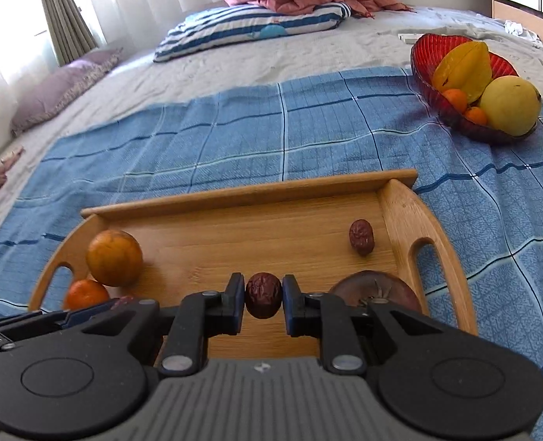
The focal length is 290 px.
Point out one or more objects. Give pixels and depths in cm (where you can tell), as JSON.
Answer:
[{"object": "red glass bowl", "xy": [427, 55]}, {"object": "dark brown round fruit", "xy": [377, 288], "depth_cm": 15.4}]

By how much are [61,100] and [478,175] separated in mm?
1339

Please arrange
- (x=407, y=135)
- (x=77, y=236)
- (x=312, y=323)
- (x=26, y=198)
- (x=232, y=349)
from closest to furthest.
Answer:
(x=312, y=323) < (x=232, y=349) < (x=77, y=236) < (x=407, y=135) < (x=26, y=198)

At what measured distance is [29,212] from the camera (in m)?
0.377

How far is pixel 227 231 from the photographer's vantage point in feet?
0.863

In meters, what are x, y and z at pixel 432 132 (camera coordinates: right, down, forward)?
(0.200, -0.107, 0.309)

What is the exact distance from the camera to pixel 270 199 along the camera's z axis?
0.895 ft

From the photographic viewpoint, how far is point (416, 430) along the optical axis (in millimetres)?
37

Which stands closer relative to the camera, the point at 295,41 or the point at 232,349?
the point at 232,349

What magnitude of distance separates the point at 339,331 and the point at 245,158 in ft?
0.947

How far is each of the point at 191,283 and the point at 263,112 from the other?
288 millimetres

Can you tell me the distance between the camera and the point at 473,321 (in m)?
0.137

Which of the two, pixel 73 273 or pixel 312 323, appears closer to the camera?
pixel 312 323

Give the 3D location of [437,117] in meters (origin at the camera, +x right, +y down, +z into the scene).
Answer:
(0.226, -0.137, 0.332)

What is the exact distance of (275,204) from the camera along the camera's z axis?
0.273 metres

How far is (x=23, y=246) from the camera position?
32.4cm

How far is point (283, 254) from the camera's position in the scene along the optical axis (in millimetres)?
236

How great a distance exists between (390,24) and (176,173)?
0.892 meters
